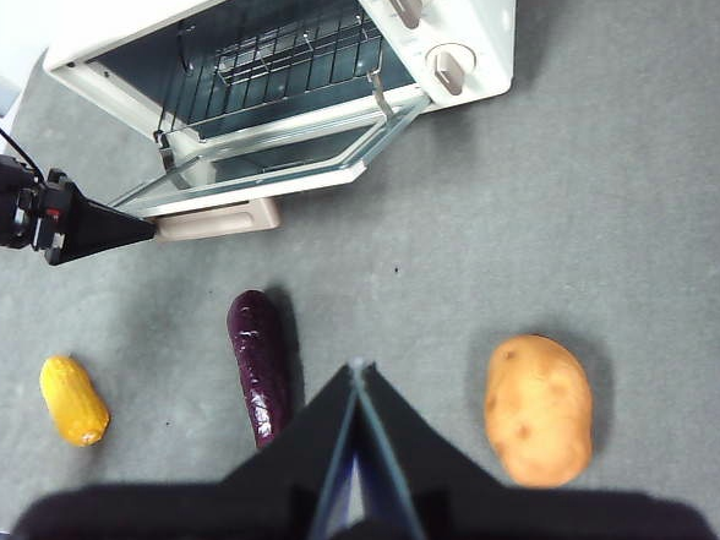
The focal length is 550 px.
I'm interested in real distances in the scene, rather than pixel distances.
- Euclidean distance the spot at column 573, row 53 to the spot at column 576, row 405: 11.6 inches
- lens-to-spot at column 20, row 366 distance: 27.9 inches
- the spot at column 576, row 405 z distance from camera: 12.8 inches
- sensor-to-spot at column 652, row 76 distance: 16.4 inches
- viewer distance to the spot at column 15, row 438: 26.1 inches
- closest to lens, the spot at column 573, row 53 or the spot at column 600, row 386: the spot at column 600, row 386
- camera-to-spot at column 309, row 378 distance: 19.0 inches
